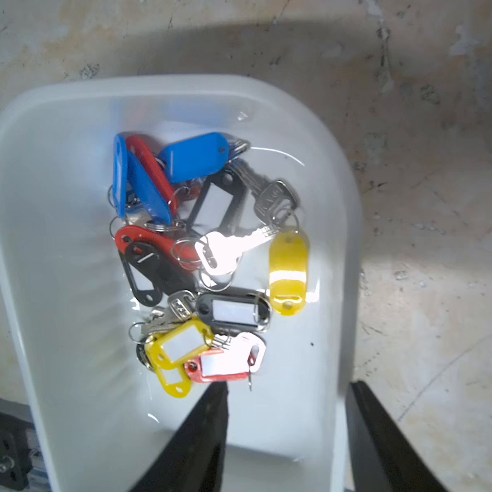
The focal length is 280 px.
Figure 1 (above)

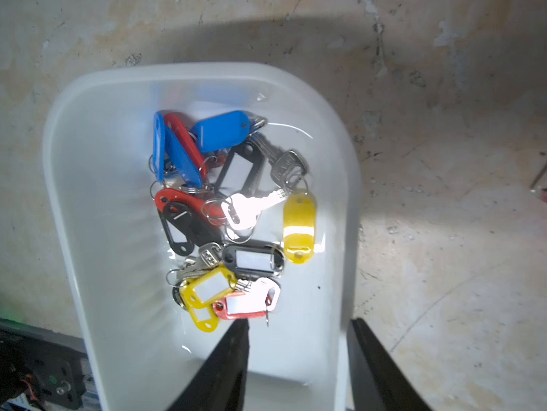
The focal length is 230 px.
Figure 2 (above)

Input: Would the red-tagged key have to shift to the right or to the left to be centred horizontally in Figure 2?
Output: right
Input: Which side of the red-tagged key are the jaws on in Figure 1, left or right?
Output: right
